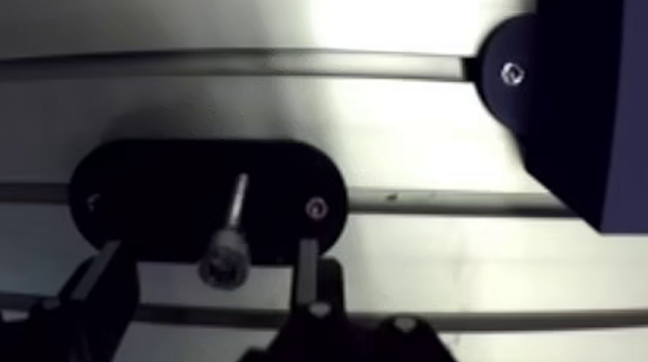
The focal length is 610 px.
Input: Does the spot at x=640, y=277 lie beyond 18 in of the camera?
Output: Nope
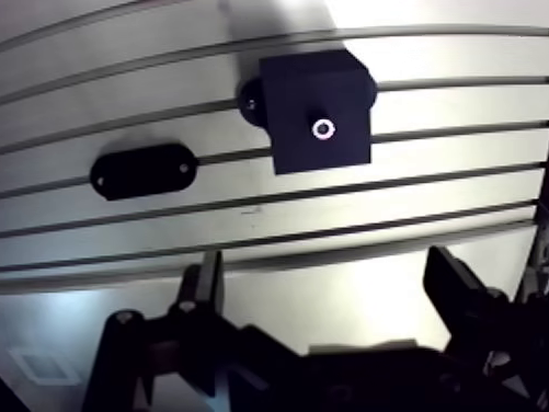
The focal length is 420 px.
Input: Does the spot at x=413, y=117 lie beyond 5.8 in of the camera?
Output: Yep
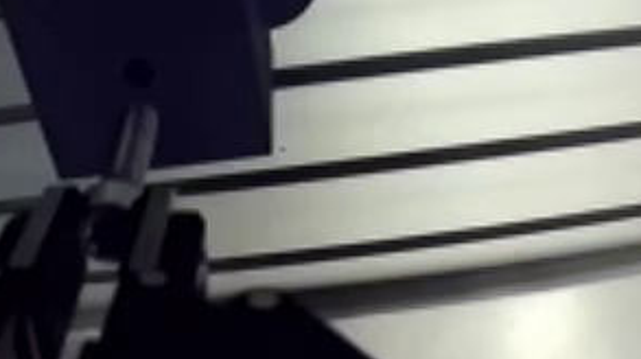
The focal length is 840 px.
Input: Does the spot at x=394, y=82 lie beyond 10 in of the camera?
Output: Yep
